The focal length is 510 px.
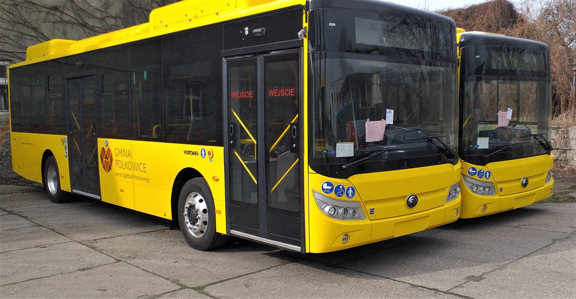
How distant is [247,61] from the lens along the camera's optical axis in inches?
232

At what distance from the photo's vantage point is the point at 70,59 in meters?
9.70

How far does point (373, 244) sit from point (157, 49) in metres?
4.08

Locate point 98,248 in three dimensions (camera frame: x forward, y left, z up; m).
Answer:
(6.89, 2.53, -1.33)

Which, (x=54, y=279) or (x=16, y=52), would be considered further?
(x=16, y=52)

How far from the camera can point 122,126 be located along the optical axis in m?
8.22

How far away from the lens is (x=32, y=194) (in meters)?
12.1

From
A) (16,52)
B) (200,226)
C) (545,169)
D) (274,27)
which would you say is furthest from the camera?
(16,52)

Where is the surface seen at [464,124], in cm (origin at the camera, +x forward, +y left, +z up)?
(757, -259, 37)

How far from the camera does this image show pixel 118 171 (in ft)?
27.4

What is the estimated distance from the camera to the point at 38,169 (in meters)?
11.2

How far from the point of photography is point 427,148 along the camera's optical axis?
586cm

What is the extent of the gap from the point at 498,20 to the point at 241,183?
58.7ft

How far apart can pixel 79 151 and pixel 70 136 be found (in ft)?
1.68

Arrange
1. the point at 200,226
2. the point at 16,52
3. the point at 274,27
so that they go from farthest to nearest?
1. the point at 16,52
2. the point at 200,226
3. the point at 274,27

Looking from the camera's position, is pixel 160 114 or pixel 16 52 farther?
pixel 16 52

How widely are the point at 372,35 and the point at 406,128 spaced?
108cm

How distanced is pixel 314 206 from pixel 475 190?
3.37 metres

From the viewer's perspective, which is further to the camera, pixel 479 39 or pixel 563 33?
pixel 563 33

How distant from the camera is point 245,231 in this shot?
6008 mm

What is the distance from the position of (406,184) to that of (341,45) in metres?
1.67

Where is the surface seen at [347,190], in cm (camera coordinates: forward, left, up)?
(514, -59, -41)

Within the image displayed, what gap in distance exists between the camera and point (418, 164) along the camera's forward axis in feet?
18.9
